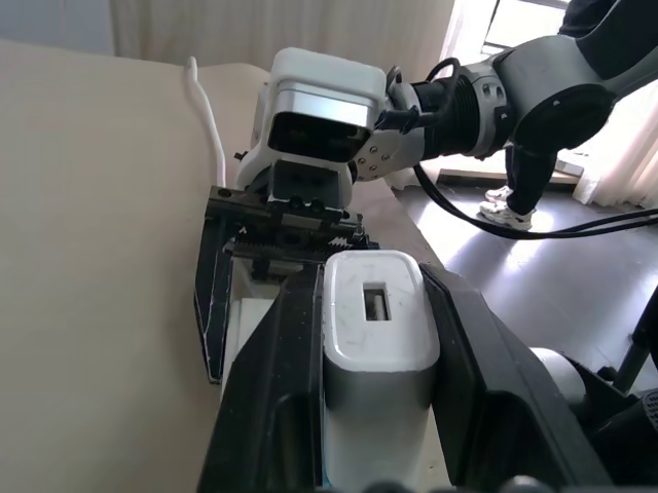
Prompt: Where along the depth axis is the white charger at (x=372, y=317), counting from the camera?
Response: Its depth is about 0.087 m.

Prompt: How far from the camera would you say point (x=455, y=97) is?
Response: The depth is 0.294 m.

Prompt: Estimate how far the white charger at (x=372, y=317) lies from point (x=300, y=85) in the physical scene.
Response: It's about 0.112 m.

